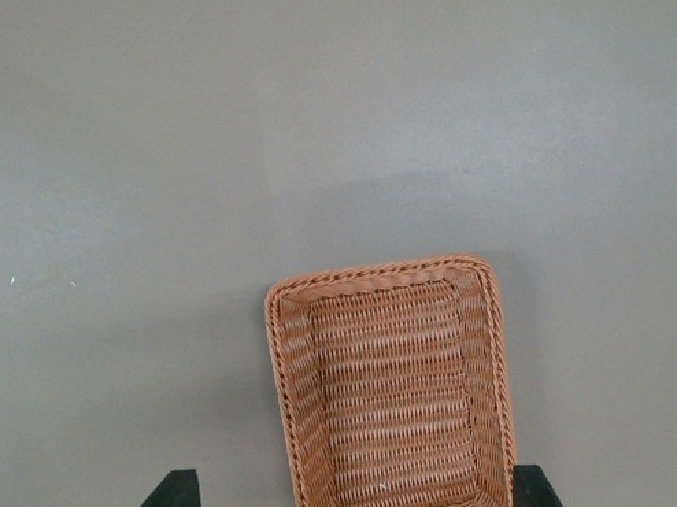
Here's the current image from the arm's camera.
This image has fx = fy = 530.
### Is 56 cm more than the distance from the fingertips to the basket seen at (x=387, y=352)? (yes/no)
Yes

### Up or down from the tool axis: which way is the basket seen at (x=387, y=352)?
Down

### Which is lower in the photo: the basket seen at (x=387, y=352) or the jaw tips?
The jaw tips

